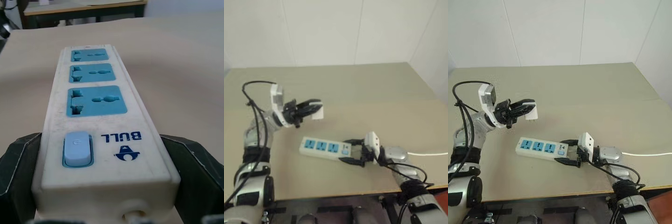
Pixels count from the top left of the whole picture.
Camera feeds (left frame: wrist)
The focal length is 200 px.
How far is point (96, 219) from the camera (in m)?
0.08
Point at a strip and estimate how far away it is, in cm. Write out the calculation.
Location: (99, 132)
Edge pixels: (44, 126), (164, 145)
Size in the image = √((164 − 44)² + (145 − 126)²) = 121 px
Real size ≈ 5.8 cm
Distance from the camera = focal length × real size ÷ size in the image = 200 × 5.8 ÷ 121 = 9.6 cm
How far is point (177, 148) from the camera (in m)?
0.08
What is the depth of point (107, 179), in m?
0.07
